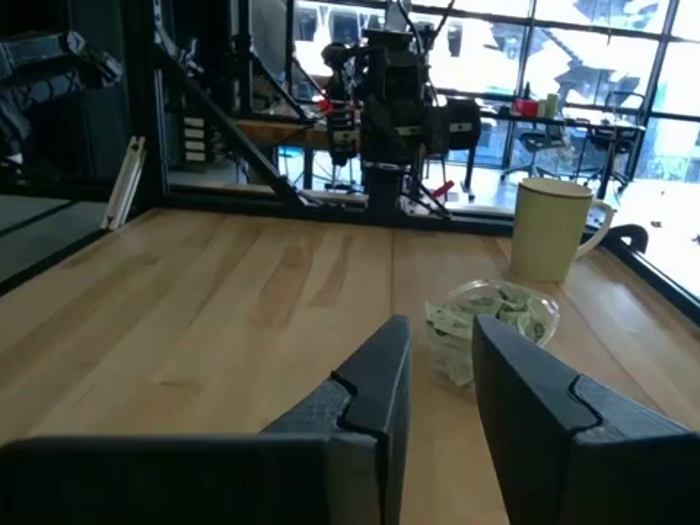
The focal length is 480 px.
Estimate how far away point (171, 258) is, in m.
0.567
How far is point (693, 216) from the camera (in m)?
4.028
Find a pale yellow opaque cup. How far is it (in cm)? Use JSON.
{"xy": [557, 203], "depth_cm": 56.6}
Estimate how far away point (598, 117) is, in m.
4.557
